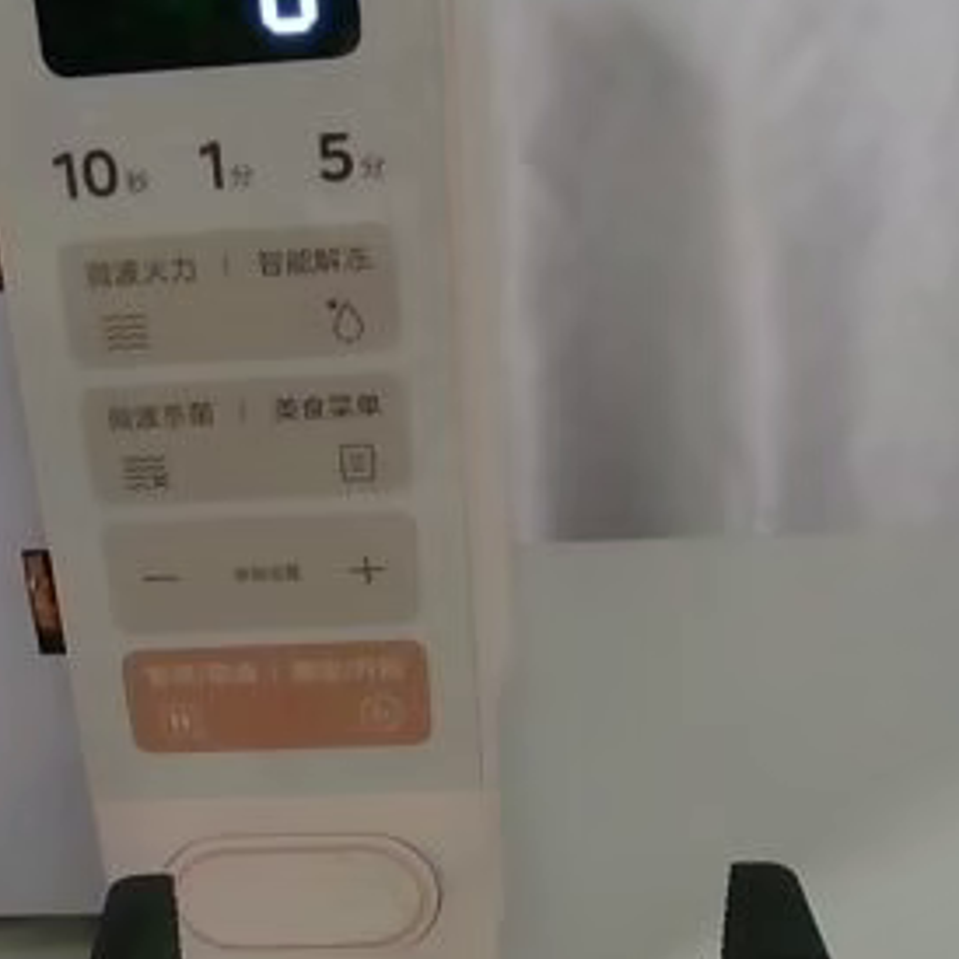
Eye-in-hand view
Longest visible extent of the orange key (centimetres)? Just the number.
5.9
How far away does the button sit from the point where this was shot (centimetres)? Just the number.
28.5
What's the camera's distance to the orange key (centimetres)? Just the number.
26.8
